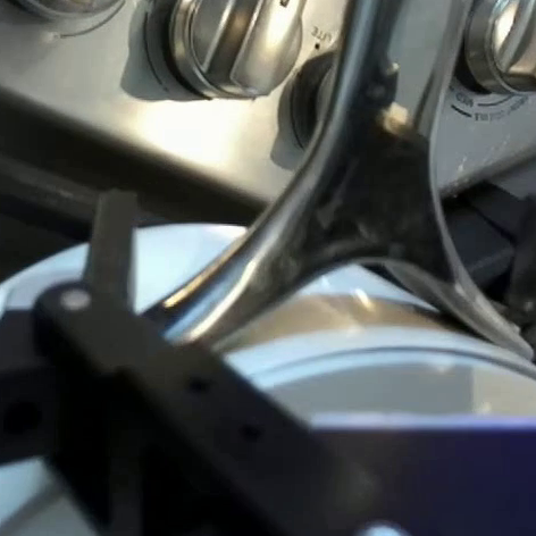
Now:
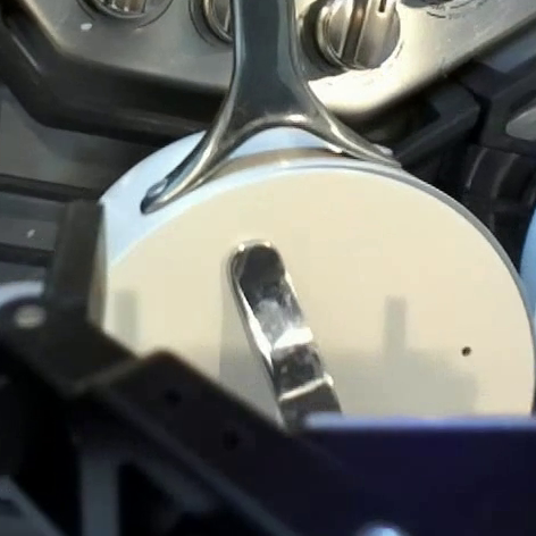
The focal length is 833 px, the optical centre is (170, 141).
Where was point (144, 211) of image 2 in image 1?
hidden
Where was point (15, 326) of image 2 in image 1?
on the gripper
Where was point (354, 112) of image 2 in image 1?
hidden
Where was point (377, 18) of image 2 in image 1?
hidden
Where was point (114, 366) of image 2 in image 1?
on the gripper
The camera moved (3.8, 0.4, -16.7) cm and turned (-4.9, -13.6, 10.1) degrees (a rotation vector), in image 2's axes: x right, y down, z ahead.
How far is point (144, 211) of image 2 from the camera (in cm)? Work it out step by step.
In image 1: hidden, so can't triangulate
Depth by eye ≈ 31.7 cm
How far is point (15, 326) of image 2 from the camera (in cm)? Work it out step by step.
In image 1: it moves with the camera, so can't triangulate
Depth by eye ≈ 11.2 cm
